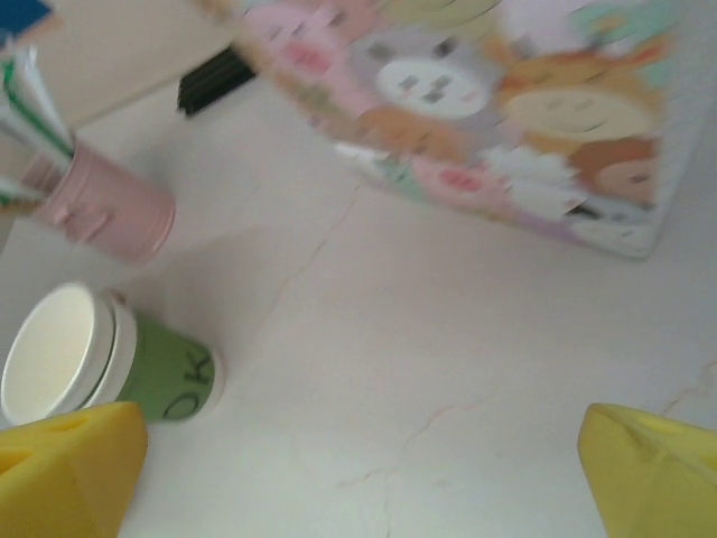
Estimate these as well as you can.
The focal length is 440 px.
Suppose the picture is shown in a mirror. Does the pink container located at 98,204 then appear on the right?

yes

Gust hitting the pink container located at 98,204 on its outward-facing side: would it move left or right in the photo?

right

